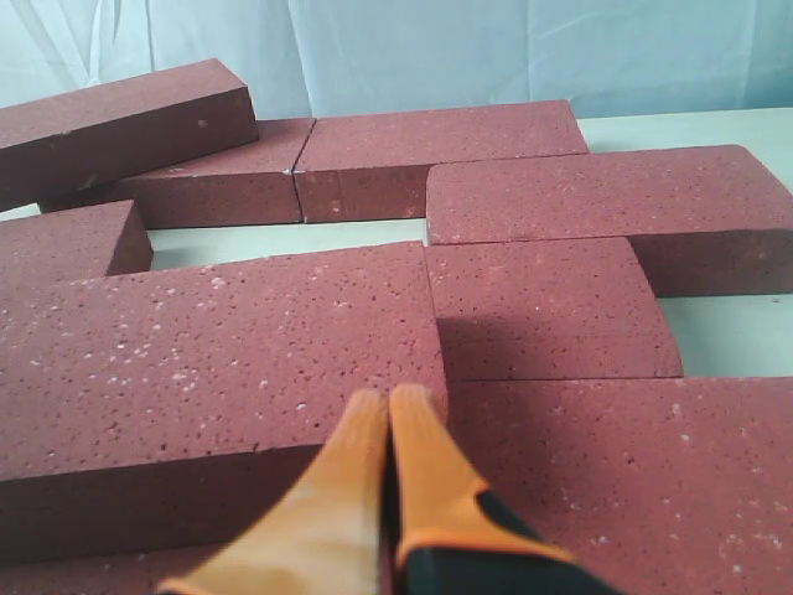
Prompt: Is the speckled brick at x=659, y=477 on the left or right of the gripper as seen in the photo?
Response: Right

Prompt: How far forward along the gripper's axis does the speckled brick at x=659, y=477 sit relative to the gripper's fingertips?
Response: 9.6 cm

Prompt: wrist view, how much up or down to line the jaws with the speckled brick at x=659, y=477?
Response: Down by 8.9 cm

